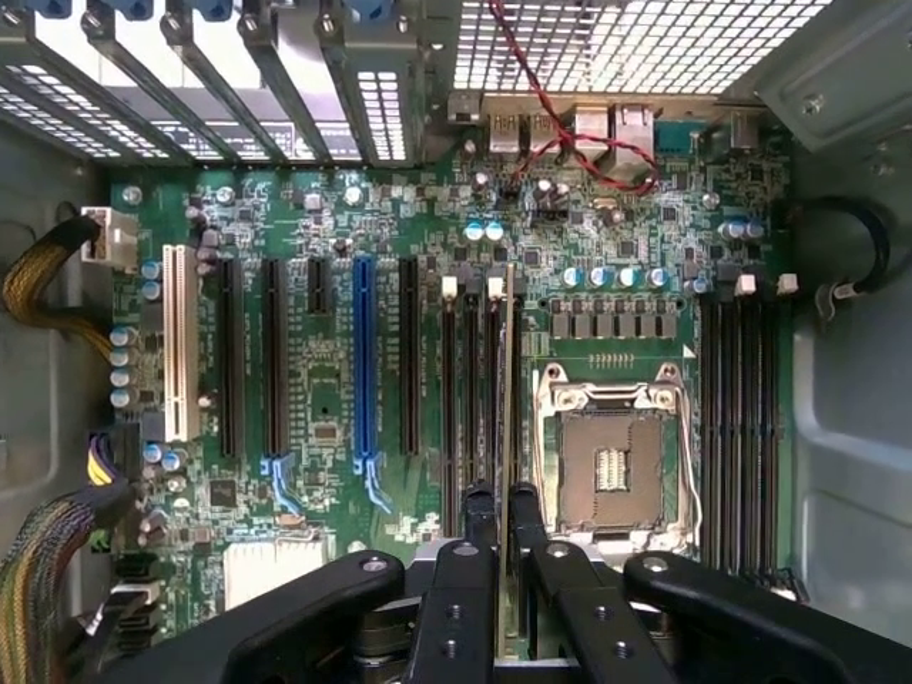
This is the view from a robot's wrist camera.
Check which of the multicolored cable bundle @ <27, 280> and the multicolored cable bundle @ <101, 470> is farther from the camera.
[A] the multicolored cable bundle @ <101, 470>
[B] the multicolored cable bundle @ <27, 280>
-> [A] the multicolored cable bundle @ <101, 470>
